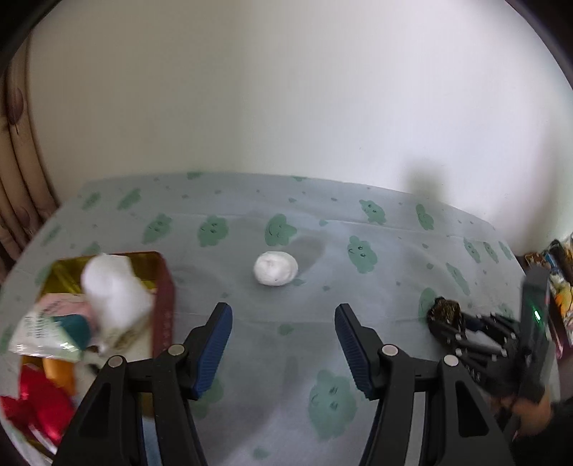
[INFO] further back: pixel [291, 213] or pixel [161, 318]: pixel [291, 213]
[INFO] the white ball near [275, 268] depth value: 228mm
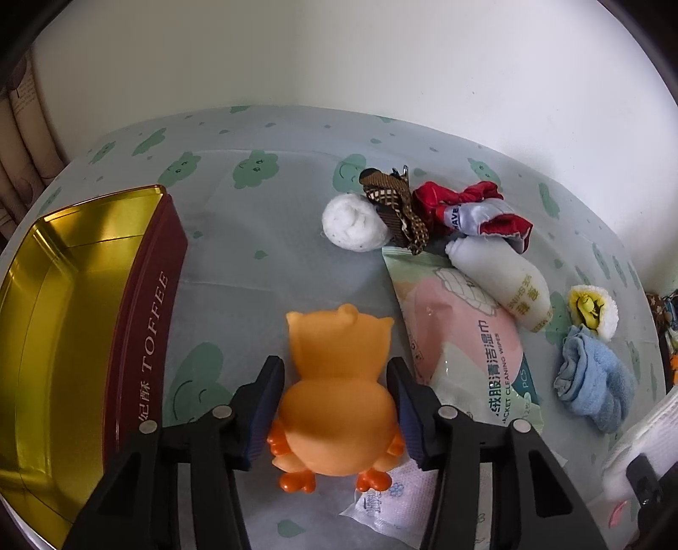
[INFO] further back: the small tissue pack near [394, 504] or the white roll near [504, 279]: the white roll
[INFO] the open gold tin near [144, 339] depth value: 106mm
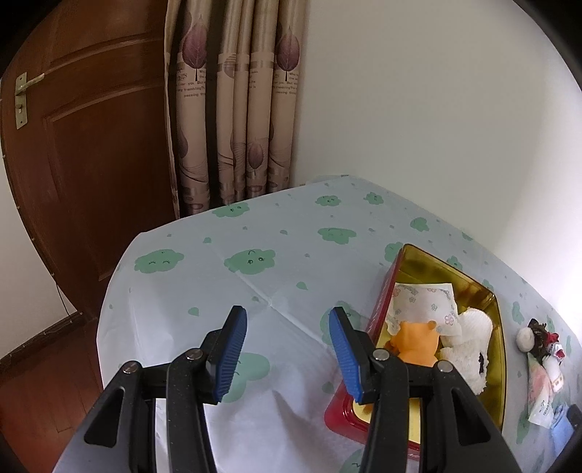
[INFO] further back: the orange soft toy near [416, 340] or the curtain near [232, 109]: the curtain
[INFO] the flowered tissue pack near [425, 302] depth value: 221mm
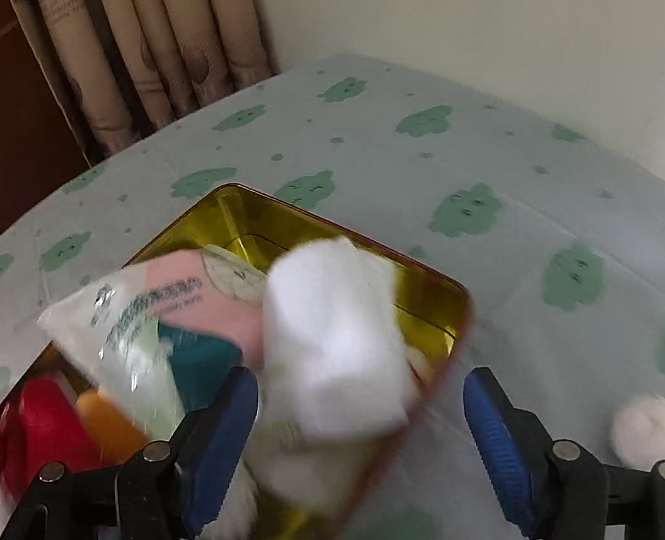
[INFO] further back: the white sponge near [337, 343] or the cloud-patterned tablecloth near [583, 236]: the cloud-patterned tablecloth
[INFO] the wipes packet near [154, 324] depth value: 137mm
